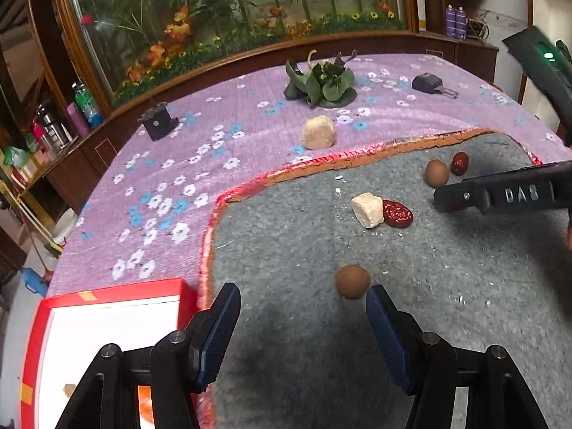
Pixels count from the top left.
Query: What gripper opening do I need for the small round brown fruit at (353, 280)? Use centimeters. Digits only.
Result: 2.3
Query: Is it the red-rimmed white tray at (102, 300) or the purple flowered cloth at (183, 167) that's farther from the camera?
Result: purple flowered cloth
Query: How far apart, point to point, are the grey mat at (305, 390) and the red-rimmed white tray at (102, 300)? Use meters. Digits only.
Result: 0.210
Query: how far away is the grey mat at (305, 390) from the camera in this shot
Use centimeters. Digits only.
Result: 12.6
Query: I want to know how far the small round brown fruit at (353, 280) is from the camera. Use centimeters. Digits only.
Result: 15.2
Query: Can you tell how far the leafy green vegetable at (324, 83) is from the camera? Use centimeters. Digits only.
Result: 35.9
